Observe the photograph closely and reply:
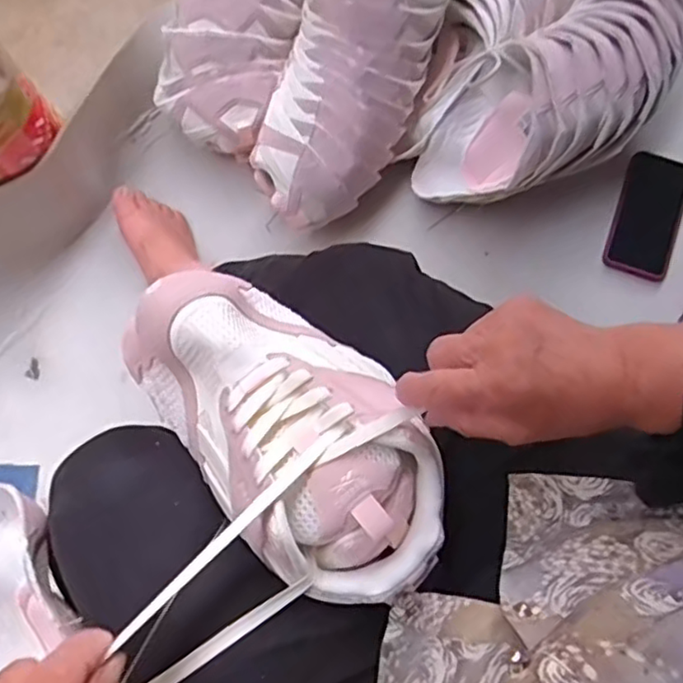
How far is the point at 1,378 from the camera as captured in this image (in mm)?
813

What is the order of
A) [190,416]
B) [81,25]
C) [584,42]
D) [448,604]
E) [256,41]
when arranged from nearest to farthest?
[448,604] < [190,416] < [584,42] < [256,41] < [81,25]

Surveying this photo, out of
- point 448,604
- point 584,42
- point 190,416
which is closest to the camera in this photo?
point 448,604

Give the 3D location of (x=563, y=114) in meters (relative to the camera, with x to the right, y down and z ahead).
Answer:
(0.240, -0.245, 0.690)

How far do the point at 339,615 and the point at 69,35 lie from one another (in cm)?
88.2

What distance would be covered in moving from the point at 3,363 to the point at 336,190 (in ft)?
1.464

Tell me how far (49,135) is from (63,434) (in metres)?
0.346

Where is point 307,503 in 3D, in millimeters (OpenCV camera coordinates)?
(-18, 91, 370)

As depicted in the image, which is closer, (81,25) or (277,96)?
(277,96)

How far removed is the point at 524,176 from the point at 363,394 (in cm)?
44.4

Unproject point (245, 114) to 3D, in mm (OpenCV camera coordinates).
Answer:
(-112, -270, 794)

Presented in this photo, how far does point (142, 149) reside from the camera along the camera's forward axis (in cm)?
88.6

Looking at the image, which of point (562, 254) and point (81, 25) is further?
point (81, 25)

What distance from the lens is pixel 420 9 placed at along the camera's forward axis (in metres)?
0.736

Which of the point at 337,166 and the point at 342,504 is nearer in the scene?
the point at 342,504

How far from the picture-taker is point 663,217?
806 mm

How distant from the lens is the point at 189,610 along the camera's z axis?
0.386 meters

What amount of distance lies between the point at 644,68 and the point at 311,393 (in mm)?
602

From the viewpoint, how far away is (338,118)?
0.733 metres

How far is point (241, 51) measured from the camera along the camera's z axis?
30.28 inches

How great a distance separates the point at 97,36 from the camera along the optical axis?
37.00 inches

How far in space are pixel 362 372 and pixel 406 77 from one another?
0.479 m

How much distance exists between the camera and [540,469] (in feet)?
1.293
